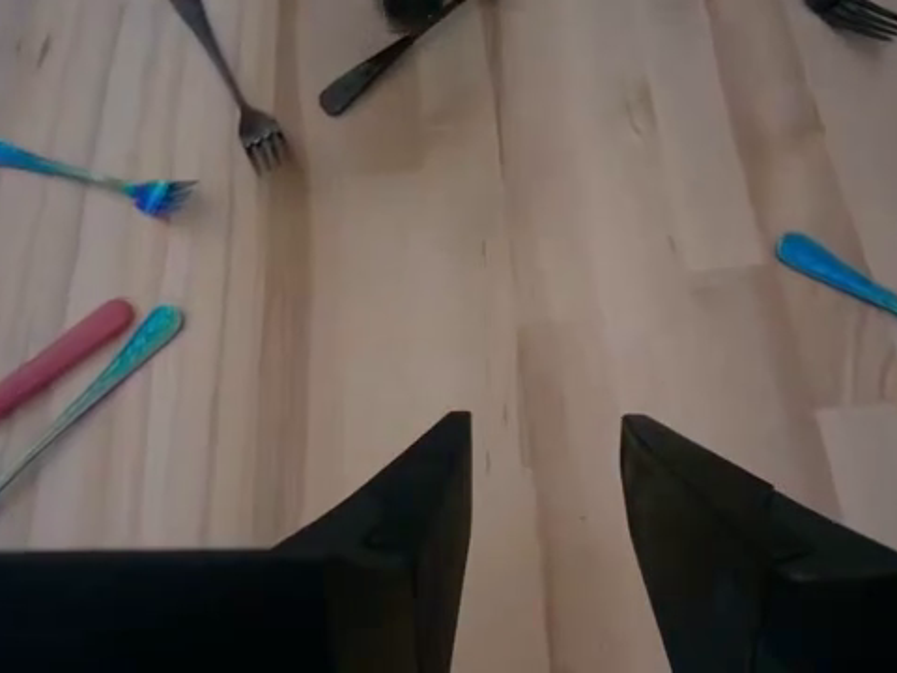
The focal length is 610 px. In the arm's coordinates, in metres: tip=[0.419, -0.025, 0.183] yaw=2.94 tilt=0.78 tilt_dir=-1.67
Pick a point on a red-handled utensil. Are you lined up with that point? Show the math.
Red-handled utensil: pixel (111, 318)
Spot straight below the gripper: (570, 548)
Gap right in the image ≈ -0.247 m
Gap up in the image ≈ 0.120 m
Image right, in the arm's axes = (cos(yaw), sin(yaw)) = (cos(2.94), sin(2.94)) = (-0.980, 0.200)
Image up, in the arm's axes = (-sin(yaw), cos(yaw)) = (-0.200, -0.980)
Move = gap right · image right + gap up · image up = -0.247 · (-0.980, 0.200) + 0.120 · (-0.200, -0.980) = (0.218, -0.167) m
Target = tip + move = (0.419, -0.025) + (0.218, -0.167) = (0.637, -0.192) m
Distance to move = √(0.218² + (-0.167)²) = 0.275 m
Lined up (within 0.02 m)? 0.275 ≥ 0.02, so no
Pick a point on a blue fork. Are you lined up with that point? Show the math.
Blue fork: pixel (159, 195)
Spot straight below the gripper: (570, 548)
Gap right in the image ≈ -0.233 m
Gap up in the image ≈ 0.196 m
Image right, in the arm's axes = (cos(yaw), sin(yaw)) = (cos(2.94), sin(2.94)) = (-0.980, 0.200)
Image up, in the arm's axes = (-sin(yaw), cos(yaw)) = (-0.200, -0.980)
Move = gap right · image right + gap up · image up = -0.233 · (-0.980, 0.200) + 0.196 · (-0.200, -0.980) = (0.189, -0.239) m
Target = tip + move = (0.419, -0.025) + (0.189, -0.239) = (0.608, -0.264) m
Distance to move = √(0.189² + (-0.239)²) = 0.305 m
Lined up (within 0.02 m)? 0.305 ≥ 0.02, so no
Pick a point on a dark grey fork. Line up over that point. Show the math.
Dark grey fork: pixel (264, 141)
Spot straight below the gripper: (570, 548)
Gap right in the image ≈ -0.174 m
Gap up in the image ≈ 0.232 m
Image right, in the arm's axes = (cos(yaw), sin(yaw)) = (cos(2.94), sin(2.94)) = (-0.980, 0.200)
Image up, in the arm's axes = (-sin(yaw), cos(yaw)) = (-0.200, -0.980)
Move = gap right · image right + gap up · image up = -0.174 · (-0.980, 0.200) + 0.232 · (-0.200, -0.980) = (0.124, -0.262) m
Target = tip + move = (0.419, -0.025) + (0.124, -0.262) = (0.543, -0.287) m
Distance to move = √(0.124² + (-0.262)²) = 0.290 m
Lined up to begin with (within 0.02 m)? 0.290 ≥ 0.02, so no
